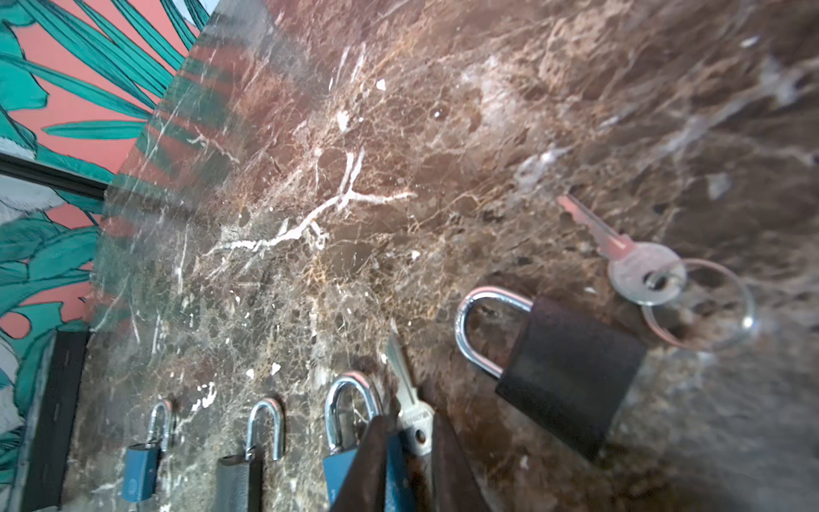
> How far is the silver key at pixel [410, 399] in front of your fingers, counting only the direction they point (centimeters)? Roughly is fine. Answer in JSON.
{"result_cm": 2}
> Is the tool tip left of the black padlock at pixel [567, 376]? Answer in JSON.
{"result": true}
